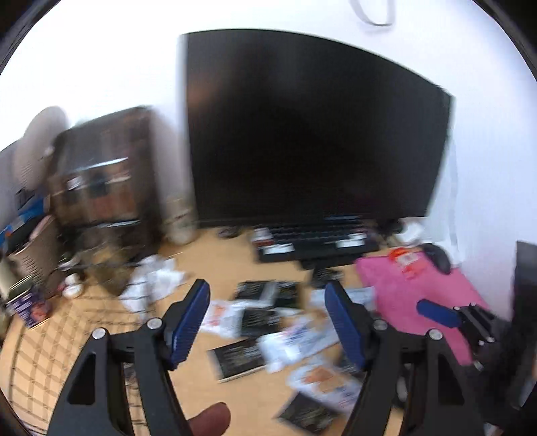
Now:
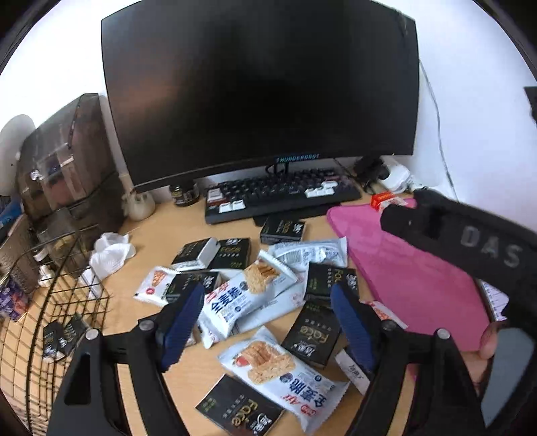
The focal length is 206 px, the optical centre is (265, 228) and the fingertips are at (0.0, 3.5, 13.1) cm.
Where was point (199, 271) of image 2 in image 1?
[263, 309]
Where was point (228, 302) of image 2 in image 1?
[298, 338]
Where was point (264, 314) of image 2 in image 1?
[319, 345]
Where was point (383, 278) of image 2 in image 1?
[400, 320]
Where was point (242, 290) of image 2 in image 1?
[306, 330]
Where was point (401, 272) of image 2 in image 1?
[412, 315]
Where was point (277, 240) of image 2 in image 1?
[320, 286]
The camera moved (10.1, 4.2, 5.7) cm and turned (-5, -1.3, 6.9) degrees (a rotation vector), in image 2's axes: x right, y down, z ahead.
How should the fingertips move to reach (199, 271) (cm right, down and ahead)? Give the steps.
In image 1: (263, 309)
Lens distortion: small
Corrected for the turn = (263, 309) rotated by (5, 1.3, -6.9) degrees = (276, 288)
Shift in x = 276 - 199 = 77 px
Pixels from centre = 276 - 265 = 11 px
Depth = (focal length * move right - pixels from centre * move ahead) / shift = (206 * 10.1 - 11 * 5.7) / 77 = (2080.6 - 62.7) / 77 = 2017.9 / 77 = 26.2 cm
Right of the camera: about -8.9 cm
Down from the camera: about 5.8 cm
Offset = (right, down, depth) - fingertips = (-8.9, 5.8, 26.2) - (0.0, 3.5, 13.1) = (-8.9, 2.3, 13.1) cm
Between the fingers? no
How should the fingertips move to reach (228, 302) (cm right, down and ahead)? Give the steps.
In image 1: (298, 338)
Lens distortion: too large to triangulate
Depth by eye: about 19.4 cm
Right of the camera: about -3.7 cm
Down from the camera: about 7.3 cm
Offset = (right, down, depth) - fingertips = (-3.7, 7.3, 19.4) - (0.0, 3.5, 13.1) = (-3.7, 3.8, 6.3) cm
Between the fingers? no
